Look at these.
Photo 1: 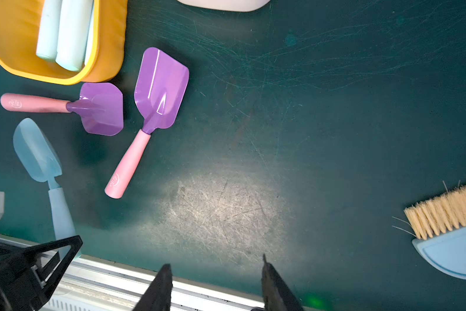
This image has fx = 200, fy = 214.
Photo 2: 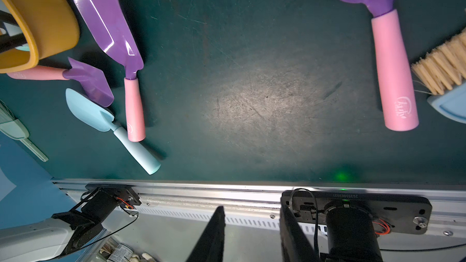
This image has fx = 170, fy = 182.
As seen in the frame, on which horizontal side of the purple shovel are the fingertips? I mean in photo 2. right
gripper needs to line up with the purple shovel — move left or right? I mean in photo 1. left
